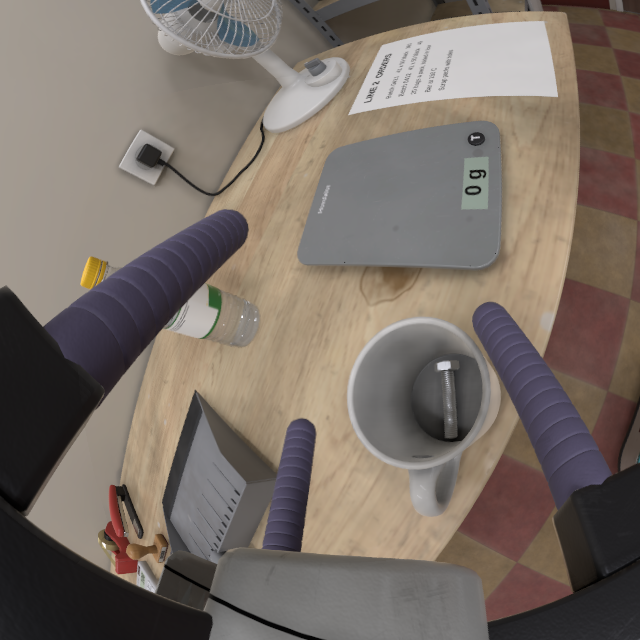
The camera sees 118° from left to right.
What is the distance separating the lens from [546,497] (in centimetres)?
70.4

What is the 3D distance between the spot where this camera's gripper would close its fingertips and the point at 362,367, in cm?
4.4

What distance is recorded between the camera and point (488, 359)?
0.696 ft

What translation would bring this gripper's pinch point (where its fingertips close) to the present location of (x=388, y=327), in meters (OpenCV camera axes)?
(0.027, -0.002, 0.027)

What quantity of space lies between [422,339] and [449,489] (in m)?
0.101

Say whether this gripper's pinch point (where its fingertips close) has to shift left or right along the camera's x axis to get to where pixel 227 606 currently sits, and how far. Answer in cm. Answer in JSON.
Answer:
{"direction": "left", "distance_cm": 2.2}

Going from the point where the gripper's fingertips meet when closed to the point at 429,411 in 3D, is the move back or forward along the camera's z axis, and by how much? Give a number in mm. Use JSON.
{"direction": "forward", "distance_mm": 84}

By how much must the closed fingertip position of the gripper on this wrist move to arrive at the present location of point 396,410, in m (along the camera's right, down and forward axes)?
(0.044, 0.059, 0.070)

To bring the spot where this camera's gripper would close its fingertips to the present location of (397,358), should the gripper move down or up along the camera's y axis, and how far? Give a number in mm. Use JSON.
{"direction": "down", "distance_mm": 20}

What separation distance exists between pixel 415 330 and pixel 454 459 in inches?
3.95

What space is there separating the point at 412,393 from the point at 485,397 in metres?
0.114

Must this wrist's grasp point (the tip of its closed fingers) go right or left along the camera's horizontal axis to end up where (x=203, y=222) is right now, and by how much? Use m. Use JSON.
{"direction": "left", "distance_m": 0.047}

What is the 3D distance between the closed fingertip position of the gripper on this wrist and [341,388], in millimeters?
159

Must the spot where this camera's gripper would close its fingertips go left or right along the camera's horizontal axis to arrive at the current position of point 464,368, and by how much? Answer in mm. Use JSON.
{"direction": "right", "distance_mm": 100}

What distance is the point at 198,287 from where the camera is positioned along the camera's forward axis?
78 mm

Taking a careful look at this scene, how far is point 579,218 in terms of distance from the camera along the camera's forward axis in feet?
2.745

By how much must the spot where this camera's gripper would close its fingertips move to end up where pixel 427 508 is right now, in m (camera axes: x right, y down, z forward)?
(0.048, 0.096, -0.002)

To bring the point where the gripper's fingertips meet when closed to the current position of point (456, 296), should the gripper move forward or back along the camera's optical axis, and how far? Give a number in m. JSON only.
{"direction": "forward", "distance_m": 0.101}

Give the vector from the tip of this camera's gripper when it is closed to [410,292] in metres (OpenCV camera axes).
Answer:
(0.071, -0.030, 0.129)

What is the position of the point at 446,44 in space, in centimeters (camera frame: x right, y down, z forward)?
(19.3, -42.1, 31.3)
